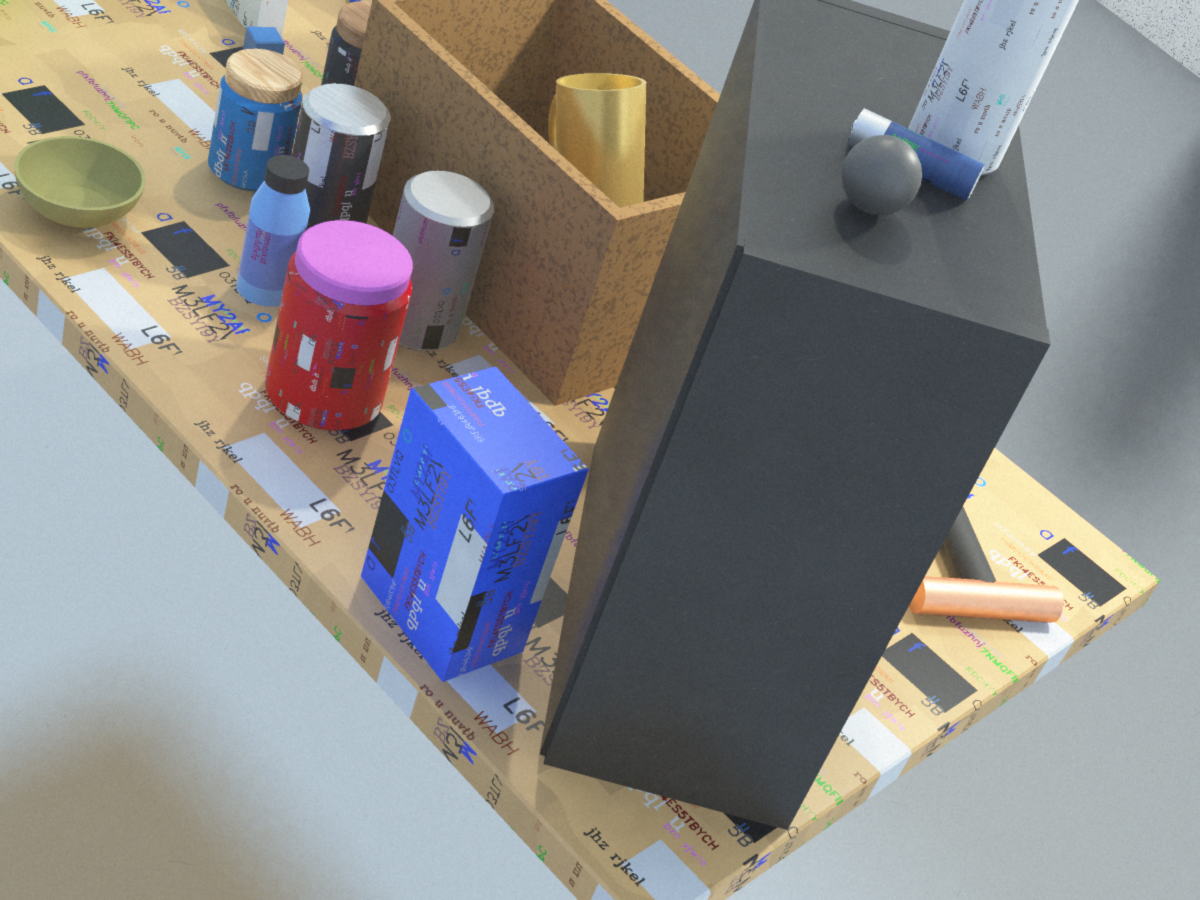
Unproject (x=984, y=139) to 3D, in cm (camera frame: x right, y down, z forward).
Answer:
(20.2, -16.3, 97.9)

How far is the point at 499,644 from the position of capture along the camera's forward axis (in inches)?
45.60

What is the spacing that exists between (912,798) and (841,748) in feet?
3.020

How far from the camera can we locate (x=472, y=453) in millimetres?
1065

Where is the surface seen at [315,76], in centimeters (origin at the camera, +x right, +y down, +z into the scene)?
(-25.0, -32.8, 163.7)

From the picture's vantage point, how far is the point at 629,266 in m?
1.322

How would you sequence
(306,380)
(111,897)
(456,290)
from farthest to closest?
1. (111,897)
2. (456,290)
3. (306,380)

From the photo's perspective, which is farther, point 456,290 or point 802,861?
point 802,861

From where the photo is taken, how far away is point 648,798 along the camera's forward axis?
112.2 cm

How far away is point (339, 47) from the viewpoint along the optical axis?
4.851ft

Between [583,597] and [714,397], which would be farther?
[583,597]

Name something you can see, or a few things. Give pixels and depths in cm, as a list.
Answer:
- jar (254,116): 142.9 cm

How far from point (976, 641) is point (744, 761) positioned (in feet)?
0.926

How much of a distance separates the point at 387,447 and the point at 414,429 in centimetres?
19.7

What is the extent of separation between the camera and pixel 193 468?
124.9 cm

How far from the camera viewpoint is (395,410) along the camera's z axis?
1328 millimetres

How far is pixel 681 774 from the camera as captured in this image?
111.3cm

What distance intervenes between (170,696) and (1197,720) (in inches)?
49.15
